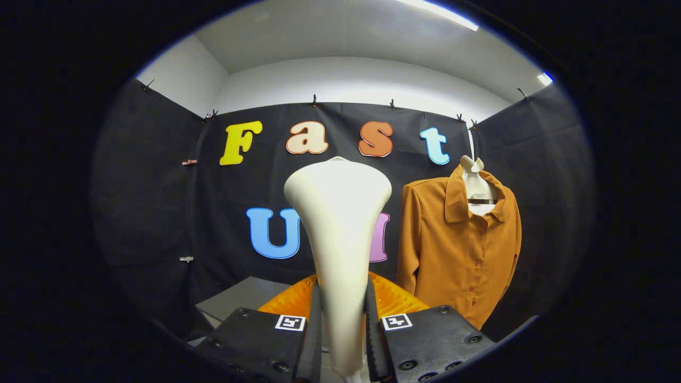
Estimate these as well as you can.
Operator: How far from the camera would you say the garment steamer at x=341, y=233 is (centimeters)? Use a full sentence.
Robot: Measured from the camera, the garment steamer at x=341, y=233 is 11.3 cm away.
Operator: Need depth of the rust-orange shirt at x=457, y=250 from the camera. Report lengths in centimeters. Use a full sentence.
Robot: The camera depth at the rust-orange shirt at x=457, y=250 is 34.9 cm.
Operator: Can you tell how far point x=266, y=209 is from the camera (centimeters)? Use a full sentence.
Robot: Point x=266, y=209 lies at roughly 87.6 cm from the camera.
